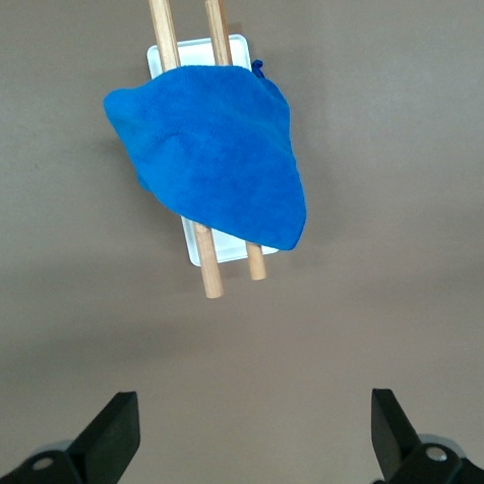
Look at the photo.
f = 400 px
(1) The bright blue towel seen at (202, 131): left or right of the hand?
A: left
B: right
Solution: A
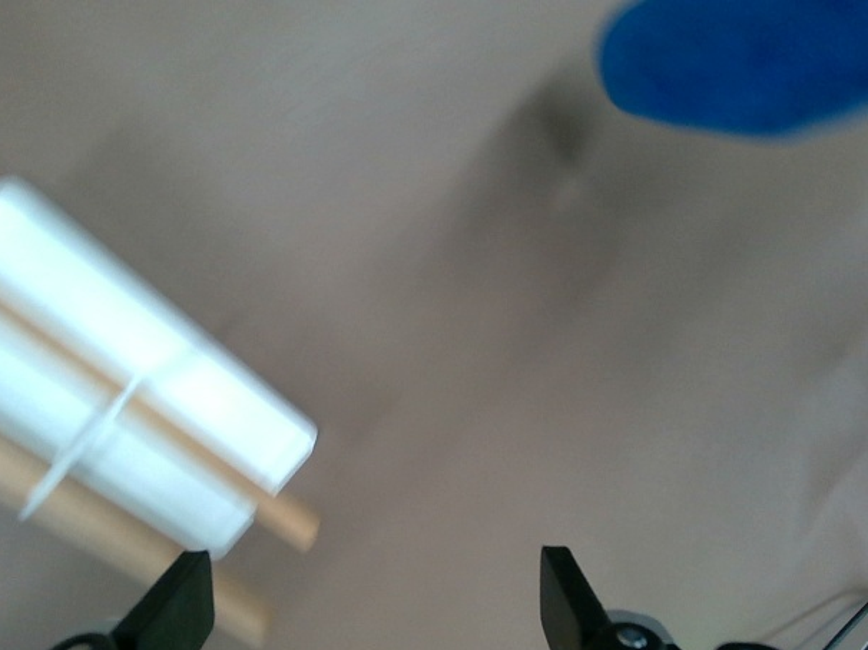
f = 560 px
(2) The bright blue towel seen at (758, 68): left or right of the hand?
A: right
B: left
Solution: A
